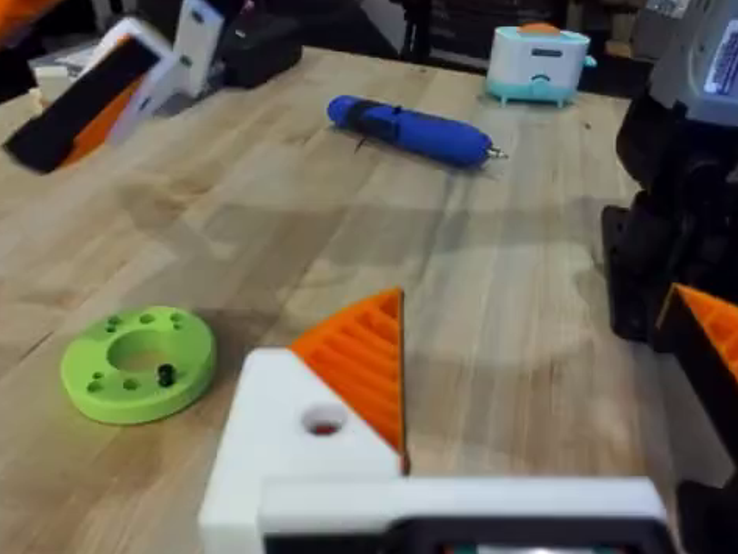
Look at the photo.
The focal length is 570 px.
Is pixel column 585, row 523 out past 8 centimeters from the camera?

Yes

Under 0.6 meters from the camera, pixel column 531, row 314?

Yes

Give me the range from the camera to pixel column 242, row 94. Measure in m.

The camera is separated from pixel column 242, row 94 by 0.772 meters.

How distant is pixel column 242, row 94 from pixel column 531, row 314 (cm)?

In the real scene, pixel column 531, row 314 and pixel column 242, row 94 are separated by 52.2 centimeters, point to point.

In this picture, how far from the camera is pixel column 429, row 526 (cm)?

Pixel column 429, row 526 has a depth from the camera of 9.7 centimeters.

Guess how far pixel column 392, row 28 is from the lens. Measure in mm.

The depth of pixel column 392, row 28 is 2282 millimeters.

